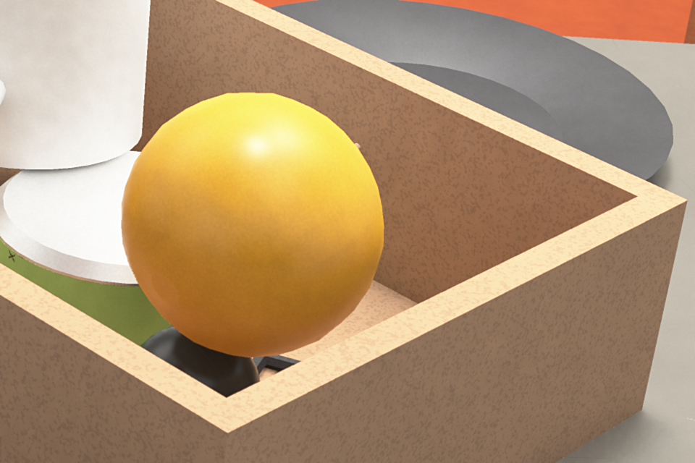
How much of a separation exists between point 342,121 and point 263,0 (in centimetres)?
184.5

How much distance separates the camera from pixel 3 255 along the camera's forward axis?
0.681 meters

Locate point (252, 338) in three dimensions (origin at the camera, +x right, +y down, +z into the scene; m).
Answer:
(-0.025, 0.029, 0.595)

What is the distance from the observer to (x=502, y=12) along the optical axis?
262.1 centimetres

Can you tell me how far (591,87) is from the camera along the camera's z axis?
0.893m

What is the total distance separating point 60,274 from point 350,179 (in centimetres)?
11.7

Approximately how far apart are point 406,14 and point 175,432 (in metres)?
0.423

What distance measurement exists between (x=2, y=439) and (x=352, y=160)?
119mm

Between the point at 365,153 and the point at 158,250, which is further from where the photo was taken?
the point at 365,153

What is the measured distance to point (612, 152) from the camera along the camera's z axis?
84.2cm

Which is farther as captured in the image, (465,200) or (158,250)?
(465,200)

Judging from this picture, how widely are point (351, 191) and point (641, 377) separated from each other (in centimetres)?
14.7

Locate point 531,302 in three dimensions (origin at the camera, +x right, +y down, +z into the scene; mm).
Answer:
(51, 20, 617)

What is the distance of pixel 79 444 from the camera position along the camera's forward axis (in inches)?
22.28

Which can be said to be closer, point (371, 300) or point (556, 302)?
point (556, 302)

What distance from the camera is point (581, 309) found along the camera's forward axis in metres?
0.642

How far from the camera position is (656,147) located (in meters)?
0.843

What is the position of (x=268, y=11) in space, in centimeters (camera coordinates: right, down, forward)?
(-2.7, -7.5, 75.6)

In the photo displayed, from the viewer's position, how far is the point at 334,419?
0.561 meters

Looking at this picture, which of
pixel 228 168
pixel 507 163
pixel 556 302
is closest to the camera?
pixel 228 168

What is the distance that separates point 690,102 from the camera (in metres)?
0.920

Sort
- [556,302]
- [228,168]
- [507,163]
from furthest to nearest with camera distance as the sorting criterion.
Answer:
[507,163]
[556,302]
[228,168]

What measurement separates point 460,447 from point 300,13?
13.34 inches
